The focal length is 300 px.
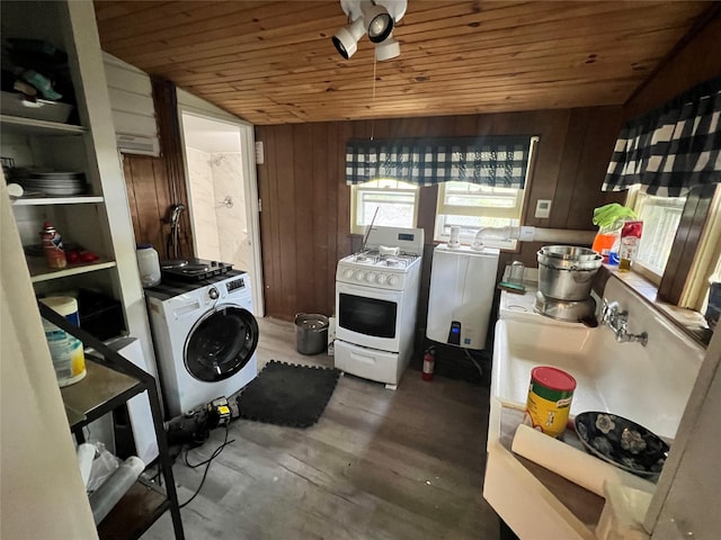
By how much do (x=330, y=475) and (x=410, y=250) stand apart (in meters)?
1.74

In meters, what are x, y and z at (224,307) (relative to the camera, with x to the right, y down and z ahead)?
(-0.90, 0.25, 2.00)

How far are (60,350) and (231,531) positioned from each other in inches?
43.9

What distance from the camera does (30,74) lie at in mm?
1229

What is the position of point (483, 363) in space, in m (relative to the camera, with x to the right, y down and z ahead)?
(1.05, 0.80, 2.57)

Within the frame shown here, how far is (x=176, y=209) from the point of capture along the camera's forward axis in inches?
95.4

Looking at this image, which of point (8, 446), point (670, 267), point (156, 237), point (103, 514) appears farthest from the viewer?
point (156, 237)

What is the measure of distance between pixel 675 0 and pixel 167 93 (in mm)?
2882

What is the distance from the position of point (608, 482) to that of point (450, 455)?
1.46 m

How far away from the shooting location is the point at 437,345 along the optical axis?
2.71 m

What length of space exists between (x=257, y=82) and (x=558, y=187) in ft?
7.62

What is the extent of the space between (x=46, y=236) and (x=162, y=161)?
3.87 ft

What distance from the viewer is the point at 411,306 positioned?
2504mm

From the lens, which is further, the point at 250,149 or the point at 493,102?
the point at 250,149

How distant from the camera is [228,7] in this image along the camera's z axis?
1430mm

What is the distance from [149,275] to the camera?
187 centimetres

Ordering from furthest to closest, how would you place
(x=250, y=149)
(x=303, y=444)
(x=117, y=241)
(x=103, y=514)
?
(x=250, y=149) → (x=303, y=444) → (x=117, y=241) → (x=103, y=514)

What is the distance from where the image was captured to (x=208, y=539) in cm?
136

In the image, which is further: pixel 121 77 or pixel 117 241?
pixel 121 77

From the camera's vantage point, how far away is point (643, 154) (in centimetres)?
148

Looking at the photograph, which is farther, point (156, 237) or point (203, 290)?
point (156, 237)

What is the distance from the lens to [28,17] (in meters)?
1.40

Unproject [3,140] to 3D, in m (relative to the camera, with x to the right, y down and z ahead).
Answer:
(-1.77, -0.64, 1.50)
